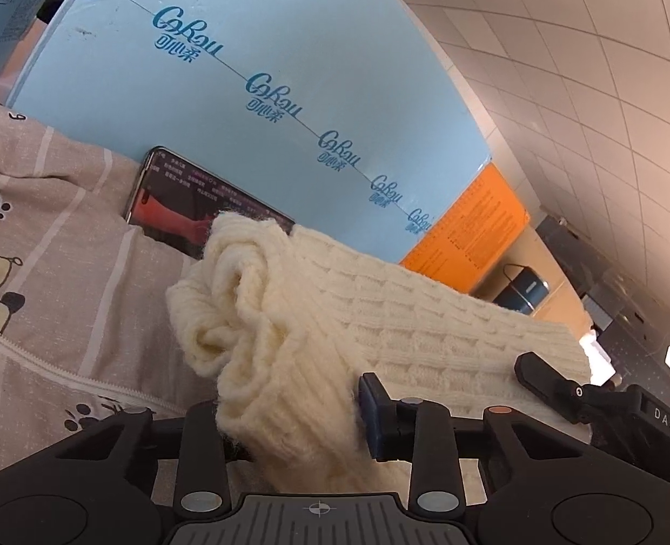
Query: Checking: how far is the big blue box @ (266, 76) from my camera right now, in cm? Digits only.
Result: 27.4
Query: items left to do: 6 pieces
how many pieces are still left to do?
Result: there are 6 pieces left to do.
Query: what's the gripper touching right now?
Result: a cream knit garment
Query: The phone @ (190, 217) nearer to the lens than the spot at (661, 325)? True or false?
Result: true
Query: The spot at (25, 65) from the phone @ (190, 217), distance, in cm? Digits only.
Result: 17.0
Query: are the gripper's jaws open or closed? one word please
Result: open
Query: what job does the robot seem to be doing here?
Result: handling or folding clothing
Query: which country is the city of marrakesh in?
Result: marrakesh is in morocco.
